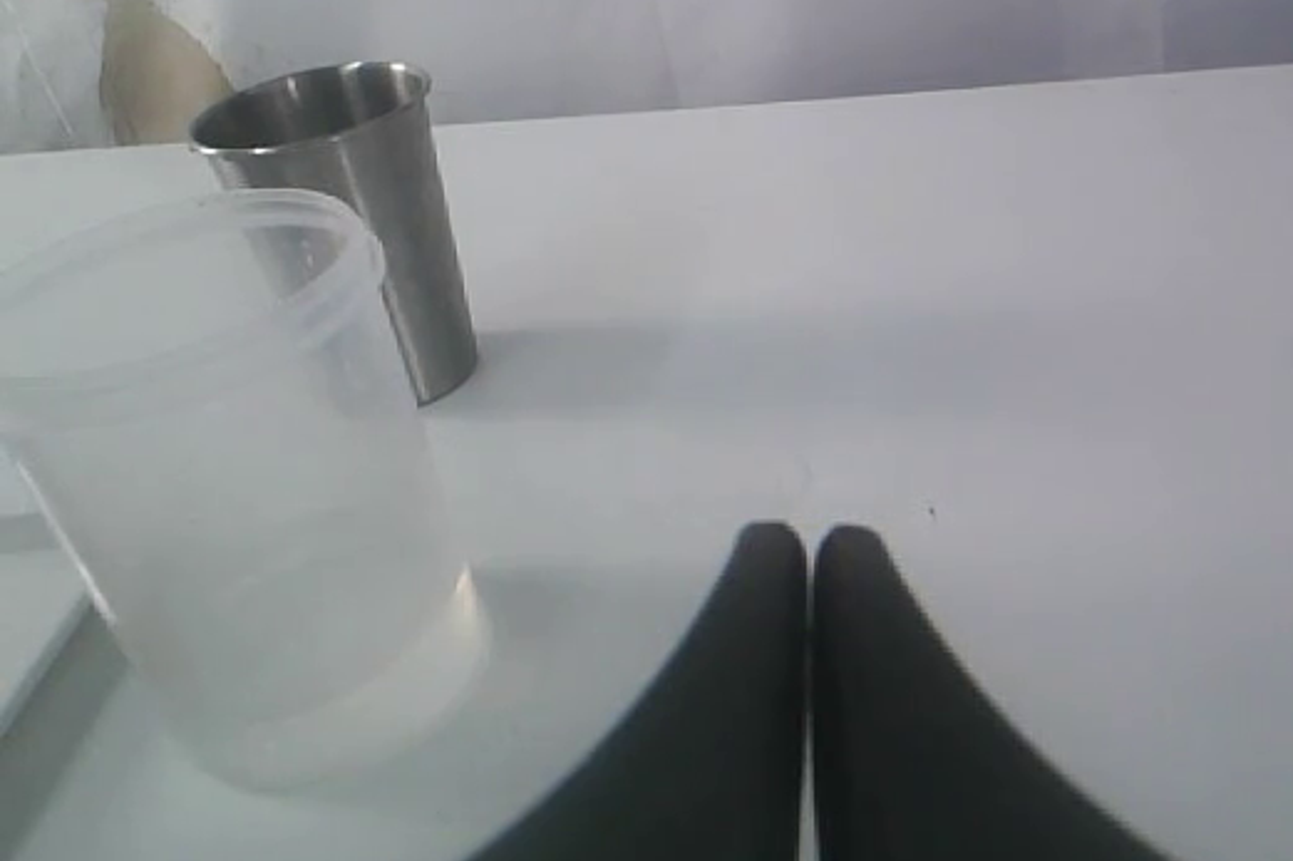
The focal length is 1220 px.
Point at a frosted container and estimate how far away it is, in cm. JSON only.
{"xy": [212, 435], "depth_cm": 24.8}
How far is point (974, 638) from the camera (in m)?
0.334
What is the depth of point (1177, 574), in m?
0.346
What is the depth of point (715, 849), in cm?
6.7
